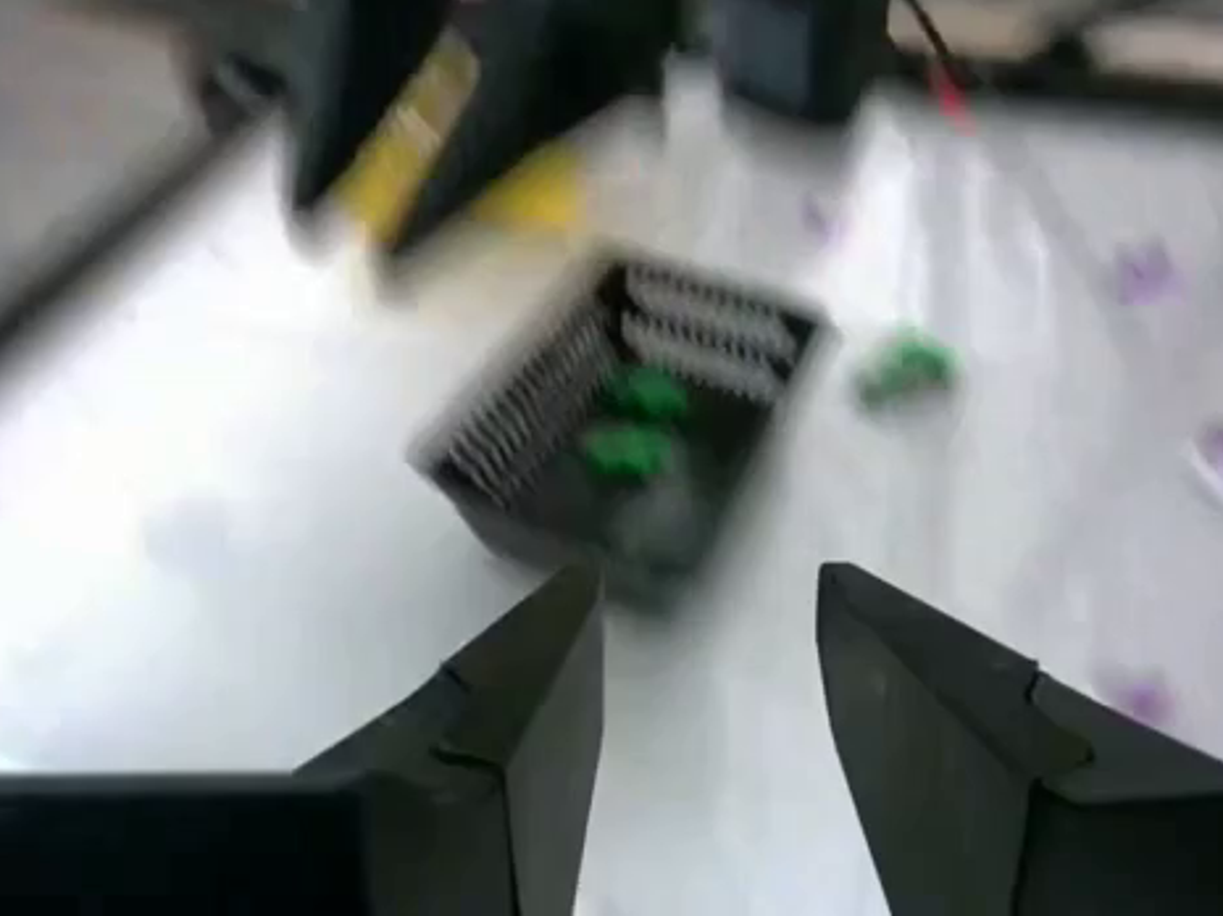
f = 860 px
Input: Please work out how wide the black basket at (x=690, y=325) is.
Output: 11.3 centimeters
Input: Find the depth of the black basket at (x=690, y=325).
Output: 39.4 centimeters
